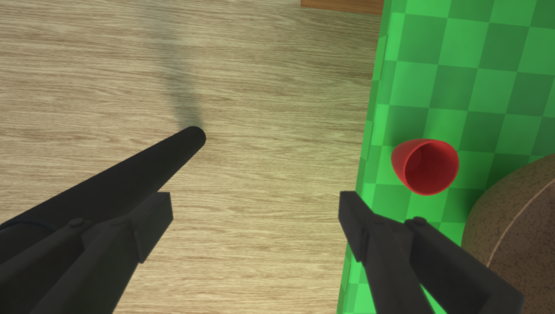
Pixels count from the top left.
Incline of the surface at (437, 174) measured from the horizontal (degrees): 79 deg
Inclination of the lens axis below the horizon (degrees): 76 deg
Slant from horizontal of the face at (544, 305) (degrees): 50 deg
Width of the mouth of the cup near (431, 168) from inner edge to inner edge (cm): 5.3 cm
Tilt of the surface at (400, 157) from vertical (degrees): 7 deg
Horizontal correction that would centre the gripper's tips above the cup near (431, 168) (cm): 17.2 cm
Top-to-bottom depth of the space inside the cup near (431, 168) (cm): 4.5 cm
